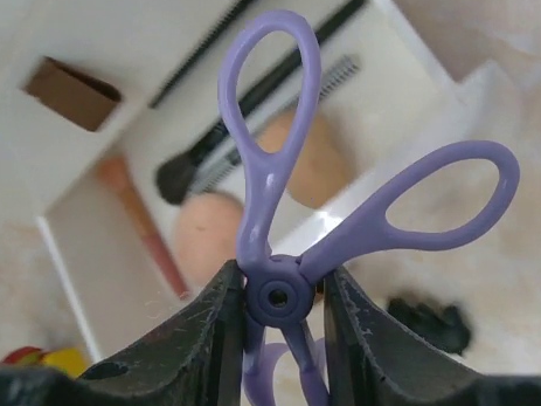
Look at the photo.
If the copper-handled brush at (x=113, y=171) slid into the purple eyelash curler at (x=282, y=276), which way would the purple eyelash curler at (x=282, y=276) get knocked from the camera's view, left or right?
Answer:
right
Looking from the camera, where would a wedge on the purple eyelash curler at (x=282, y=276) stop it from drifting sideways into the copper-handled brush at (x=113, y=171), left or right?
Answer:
left
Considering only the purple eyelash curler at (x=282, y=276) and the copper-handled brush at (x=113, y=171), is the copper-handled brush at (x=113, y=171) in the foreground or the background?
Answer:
the background
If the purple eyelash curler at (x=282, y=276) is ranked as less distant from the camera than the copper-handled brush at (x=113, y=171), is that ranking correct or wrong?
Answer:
correct
